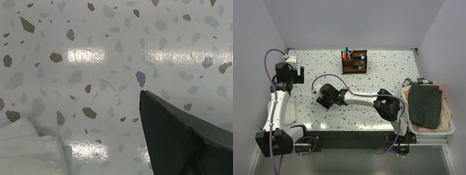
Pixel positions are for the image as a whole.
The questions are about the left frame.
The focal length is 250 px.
Q: What forward distance along the gripper's pointing direction separates the fingertips from the white folded cloth @ (23,165)? Reply in plain English.
A: Looks like 2.3 centimeters.
Q: If the gripper were to line up with the white folded cloth @ (23,165), would it shift left or right? Reply in plain English.
A: Left!
